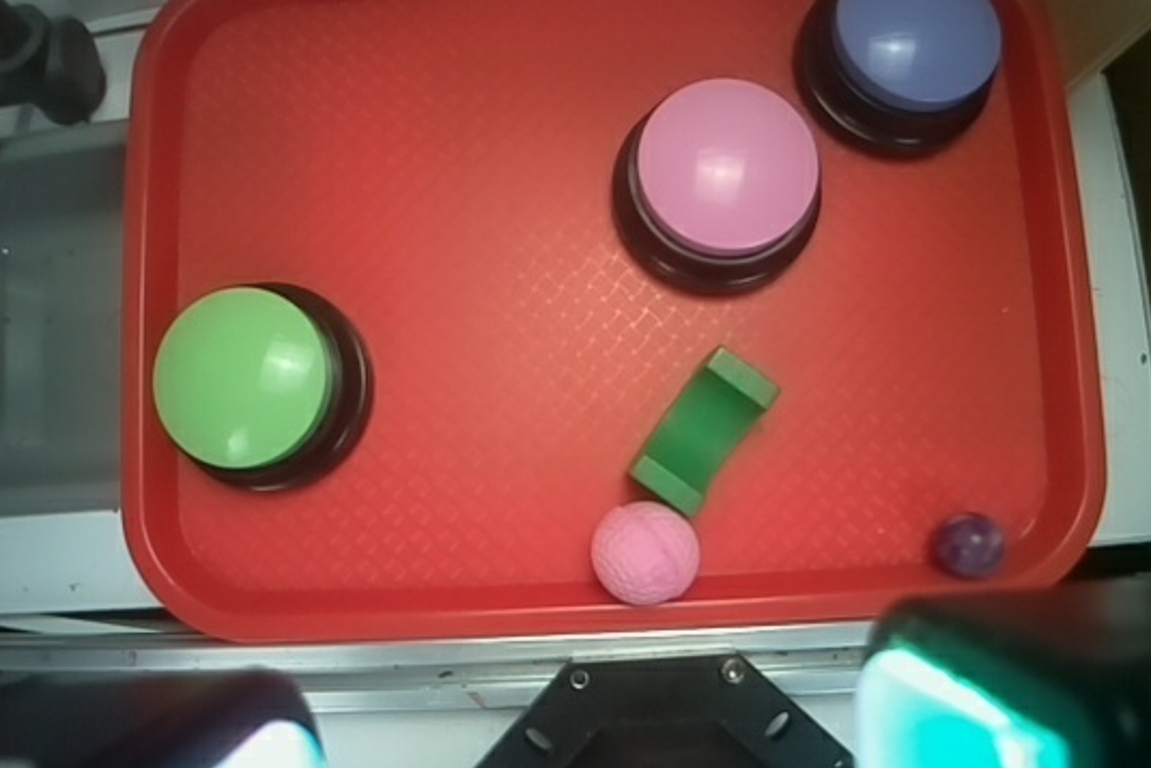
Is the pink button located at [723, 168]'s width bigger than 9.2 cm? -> no
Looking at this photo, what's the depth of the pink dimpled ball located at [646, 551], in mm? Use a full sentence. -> The pink dimpled ball located at [646, 551] sits 271 mm from the camera.
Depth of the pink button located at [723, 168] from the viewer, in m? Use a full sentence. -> In camera coordinates, the pink button located at [723, 168] has a depth of 0.276 m.
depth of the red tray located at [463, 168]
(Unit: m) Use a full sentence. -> The distance from the camera to the red tray located at [463, 168] is 0.305 m.
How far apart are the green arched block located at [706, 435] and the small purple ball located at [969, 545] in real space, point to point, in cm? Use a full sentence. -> The direct distance between the green arched block located at [706, 435] and the small purple ball located at [969, 545] works out to 11.4 cm.
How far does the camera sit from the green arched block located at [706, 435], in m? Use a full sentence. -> The estimated depth of the green arched block located at [706, 435] from the camera is 0.284 m.
